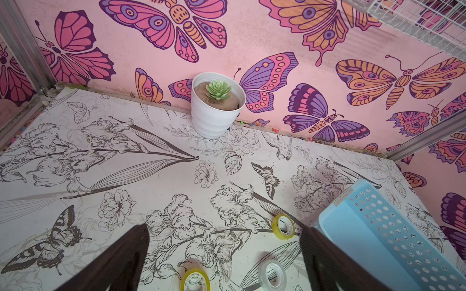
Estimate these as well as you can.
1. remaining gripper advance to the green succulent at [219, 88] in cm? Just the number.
32.3
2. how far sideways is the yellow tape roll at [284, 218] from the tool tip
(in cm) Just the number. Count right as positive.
+12.9
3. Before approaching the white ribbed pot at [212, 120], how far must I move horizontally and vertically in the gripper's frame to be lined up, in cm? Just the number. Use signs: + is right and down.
(-2.8, +3.5)
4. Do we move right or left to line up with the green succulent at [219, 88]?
left
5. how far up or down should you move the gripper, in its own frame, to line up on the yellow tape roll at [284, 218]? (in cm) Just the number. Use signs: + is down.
+21.4
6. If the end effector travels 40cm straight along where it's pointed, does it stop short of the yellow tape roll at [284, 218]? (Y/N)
N
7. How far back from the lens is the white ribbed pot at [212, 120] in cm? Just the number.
36.3
